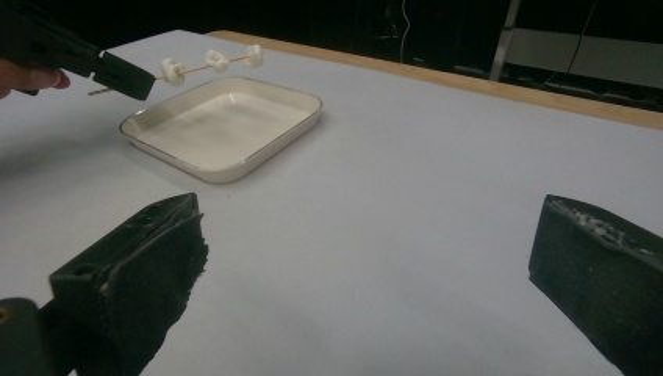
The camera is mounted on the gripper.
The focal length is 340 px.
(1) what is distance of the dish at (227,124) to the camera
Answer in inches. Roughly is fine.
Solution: Around 13 in.
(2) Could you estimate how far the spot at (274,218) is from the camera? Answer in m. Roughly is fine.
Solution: Around 0.24 m.
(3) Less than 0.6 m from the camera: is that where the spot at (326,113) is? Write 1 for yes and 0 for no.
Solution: 1
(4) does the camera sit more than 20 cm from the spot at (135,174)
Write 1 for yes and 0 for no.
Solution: 1
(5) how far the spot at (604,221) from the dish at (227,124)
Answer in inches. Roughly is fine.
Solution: Around 13 in.
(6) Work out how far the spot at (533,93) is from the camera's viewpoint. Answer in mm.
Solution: Around 426 mm.
